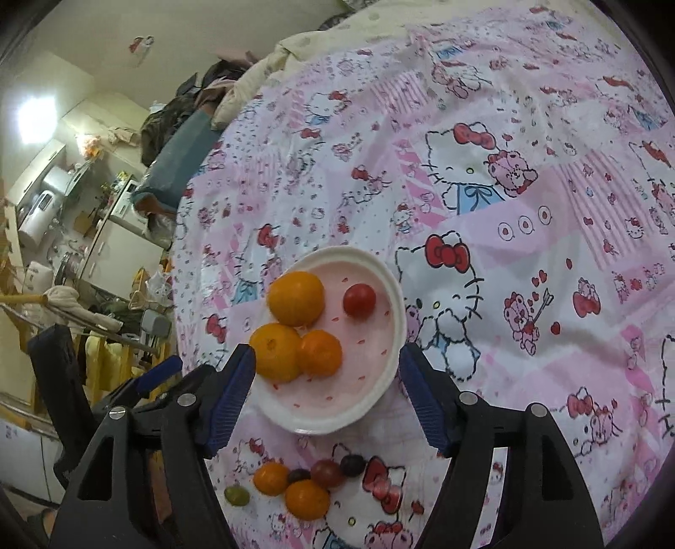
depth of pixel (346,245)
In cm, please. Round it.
Depth: 28 cm.
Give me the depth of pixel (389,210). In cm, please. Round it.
Approximately 28 cm.
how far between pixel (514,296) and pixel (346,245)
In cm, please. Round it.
18 cm or so.
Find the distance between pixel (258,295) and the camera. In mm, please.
That's 351 mm.
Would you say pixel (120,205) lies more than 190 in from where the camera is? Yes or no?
no
